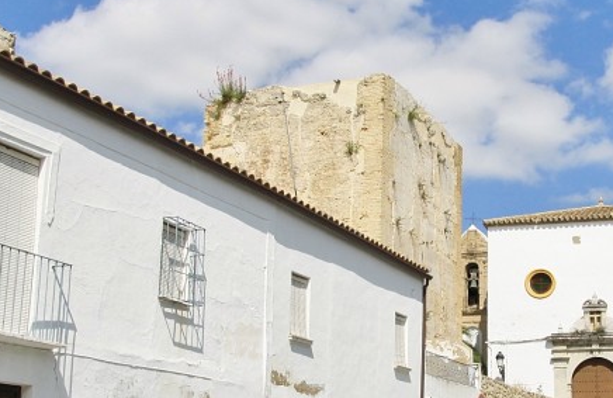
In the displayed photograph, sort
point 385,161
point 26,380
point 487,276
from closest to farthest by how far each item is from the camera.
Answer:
1. point 26,380
2. point 385,161
3. point 487,276

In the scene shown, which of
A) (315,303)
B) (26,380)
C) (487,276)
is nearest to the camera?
(26,380)

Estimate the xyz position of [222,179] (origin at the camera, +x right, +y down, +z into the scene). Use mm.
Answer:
(-1261, -296, 16861)

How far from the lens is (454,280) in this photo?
126 ft

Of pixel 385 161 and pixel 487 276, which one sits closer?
pixel 385 161

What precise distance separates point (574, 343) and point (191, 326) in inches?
1231

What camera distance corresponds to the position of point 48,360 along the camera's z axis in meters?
12.8

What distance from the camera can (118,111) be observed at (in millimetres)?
14409

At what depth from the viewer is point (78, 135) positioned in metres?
13.9

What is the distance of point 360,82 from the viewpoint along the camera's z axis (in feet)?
112

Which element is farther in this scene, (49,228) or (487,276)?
(487,276)

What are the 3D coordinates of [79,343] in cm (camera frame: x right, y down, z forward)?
(-271, 175, 1337)

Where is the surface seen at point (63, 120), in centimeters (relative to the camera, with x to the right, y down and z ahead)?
(-292, -95, 1363)

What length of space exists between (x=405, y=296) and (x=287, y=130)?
12324 millimetres

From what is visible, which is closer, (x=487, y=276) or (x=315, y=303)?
(x=315, y=303)

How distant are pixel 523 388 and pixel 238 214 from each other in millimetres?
18389

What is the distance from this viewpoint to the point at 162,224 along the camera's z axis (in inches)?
602

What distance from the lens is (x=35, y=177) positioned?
43.2ft

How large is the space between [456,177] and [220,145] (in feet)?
29.8

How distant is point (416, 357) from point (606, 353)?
2244 cm

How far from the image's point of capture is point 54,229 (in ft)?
43.2

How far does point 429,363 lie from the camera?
24358 millimetres

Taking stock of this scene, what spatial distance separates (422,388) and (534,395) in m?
11.7
